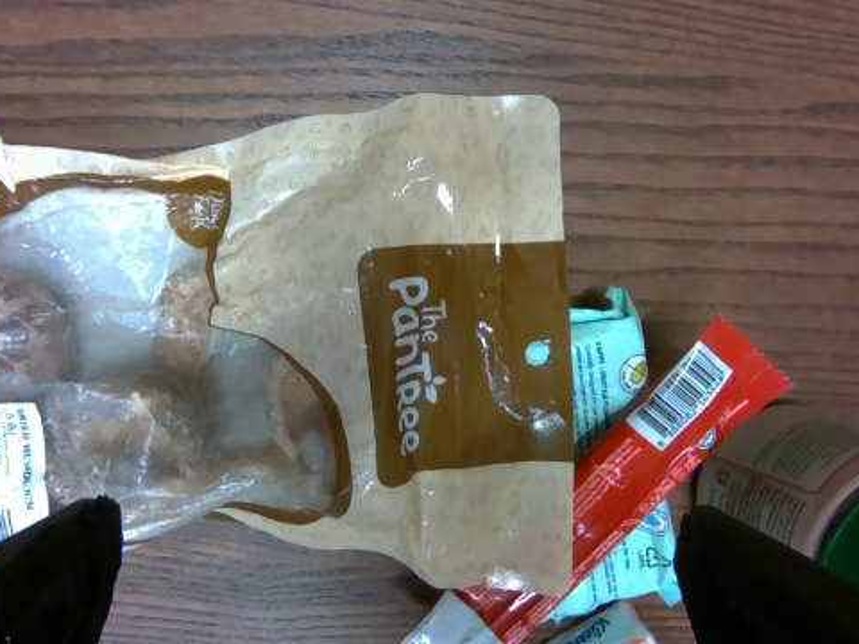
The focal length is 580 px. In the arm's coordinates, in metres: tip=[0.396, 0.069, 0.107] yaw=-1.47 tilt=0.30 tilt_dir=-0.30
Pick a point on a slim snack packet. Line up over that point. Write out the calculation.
Slim snack packet: pixel (722, 383)
Where the gripper would land: (369, 397)
Gap right in the picture ~ 0.106 m
Gap up in the picture ~ 0.003 m
Picture right, in the arm's axes = (cos(yaw), sin(yaw)) = (cos(-1.47), sin(-1.47)) = (0.101, -0.995)
Picture up, in the arm's axes = (-sin(yaw), cos(yaw)) = (0.995, 0.101)
Move = gap right * picture right + gap up * picture up = 0.106 * (0.101, -0.995) + 0.003 * (0.995, 0.101) = (0.014, -0.105) m
Goal = tip + move = (0.396, 0.069) + (0.014, -0.105) = (0.410, -0.036) m
Length of the move = sqrt(0.014**2 + (-0.105)**2) = 0.106 m
Already lined up (within 0.02 m)? 0.106 >= 0.02, so no
